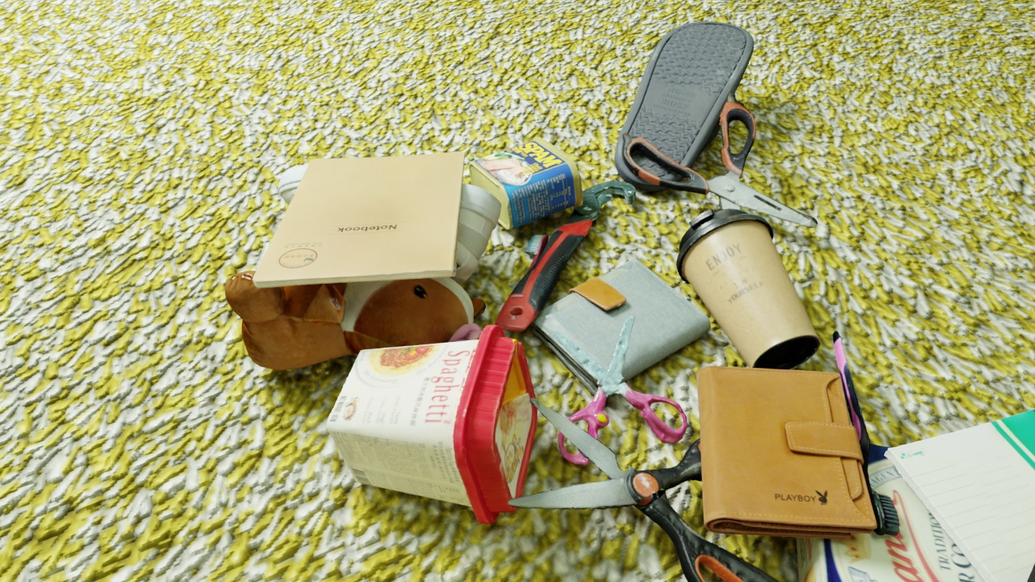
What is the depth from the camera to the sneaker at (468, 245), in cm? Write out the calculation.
Edges: (279, 175), (478, 266)
True size parallel to the image plane ~ 21.1 cm
Apparent size = sqrt((478 - 279)**2 + (266 - 175)**2) = 219 px
Focal length ~ 740 px
Depth = focal length * true size / apparent size = 740 * 21.1 / 219 = 71.3 cm
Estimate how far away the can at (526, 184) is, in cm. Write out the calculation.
Edges: (477, 186), (568, 155)
True size parallel to the image plane ~ 10.0 cm
Apparent size = sqrt((568 - 477)**2 + (186 - 155)**2) = 96 px
Depth = focal length * true size / apparent size = 740 * 10.0 / 96 = 77.1 cm
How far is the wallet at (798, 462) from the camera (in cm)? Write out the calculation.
Edges: (700, 452), (861, 452)
True size parallel to the image plane ~ 11.3 cm
Apparent size = 861 - 700 = 161 px
Depth = focal length * true size / apparent size = 740 * 11.3 / 161 = 51.9 cm
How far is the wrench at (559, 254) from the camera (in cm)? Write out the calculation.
Edges: (616, 181), (496, 324)
True size parallel to the image plane ~ 18.3 cm
Apparent size = sqrt((616 - 496)**2 + (324 - 181)**2) = 187 px
Depth = focal length * true size / apparent size = 740 * 18.3 / 187 = 72.4 cm
